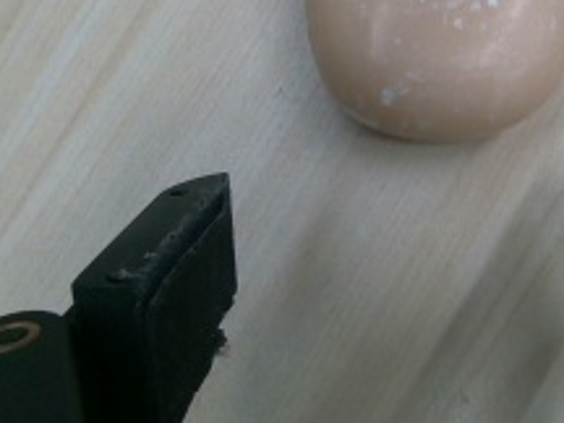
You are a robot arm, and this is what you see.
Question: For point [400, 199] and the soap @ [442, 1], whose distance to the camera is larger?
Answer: Point [400, 199]

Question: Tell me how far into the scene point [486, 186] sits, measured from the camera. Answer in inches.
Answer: About 4.8 inches

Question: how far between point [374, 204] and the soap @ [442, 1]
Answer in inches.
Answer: About 1.8 inches

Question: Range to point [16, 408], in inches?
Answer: About 2.3 inches

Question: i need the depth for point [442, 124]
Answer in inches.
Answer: About 4.2 inches

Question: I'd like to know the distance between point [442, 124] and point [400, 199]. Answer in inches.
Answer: About 0.9 inches

